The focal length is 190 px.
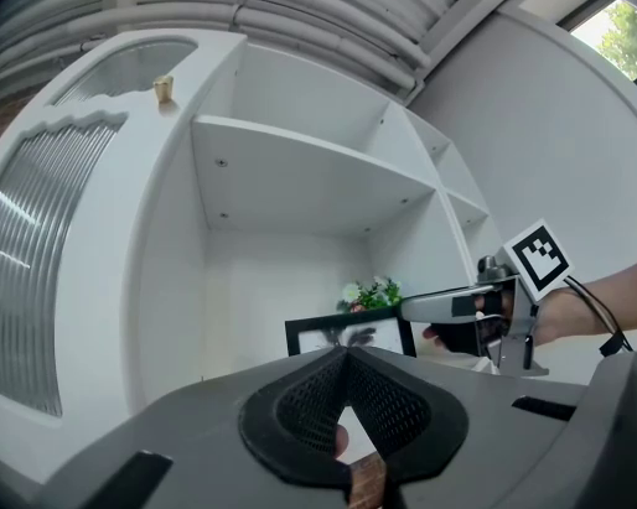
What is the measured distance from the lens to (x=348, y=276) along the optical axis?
438 millimetres

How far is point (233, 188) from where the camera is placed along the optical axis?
0.852 feet

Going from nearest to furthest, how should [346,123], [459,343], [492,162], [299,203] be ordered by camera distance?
[459,343], [299,203], [346,123], [492,162]

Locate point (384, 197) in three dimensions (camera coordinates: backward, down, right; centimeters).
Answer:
(-31.9, -10.5, 11.9)

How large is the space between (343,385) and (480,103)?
1.260m

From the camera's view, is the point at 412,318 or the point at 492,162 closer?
the point at 412,318

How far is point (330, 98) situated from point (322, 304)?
503 mm

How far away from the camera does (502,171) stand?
22.01 inches

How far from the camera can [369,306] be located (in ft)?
1.074

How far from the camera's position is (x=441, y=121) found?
0.806m

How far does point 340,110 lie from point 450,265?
468mm

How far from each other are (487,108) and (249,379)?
1248 mm

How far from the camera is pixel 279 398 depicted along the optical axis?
5.7 cm

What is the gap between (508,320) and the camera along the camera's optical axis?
0.418 feet

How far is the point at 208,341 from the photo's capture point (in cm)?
28.9

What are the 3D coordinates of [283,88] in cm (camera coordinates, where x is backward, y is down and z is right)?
(-36.2, -39.4, -9.5)

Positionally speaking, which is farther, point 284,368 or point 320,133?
point 320,133

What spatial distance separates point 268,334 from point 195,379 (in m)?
0.149

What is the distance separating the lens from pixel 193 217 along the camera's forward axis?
23.4 cm

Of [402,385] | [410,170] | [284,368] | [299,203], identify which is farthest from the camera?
[410,170]

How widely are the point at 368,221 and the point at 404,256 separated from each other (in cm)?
11.2

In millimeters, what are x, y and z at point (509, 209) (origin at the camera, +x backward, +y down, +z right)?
(-548, -194, 803)
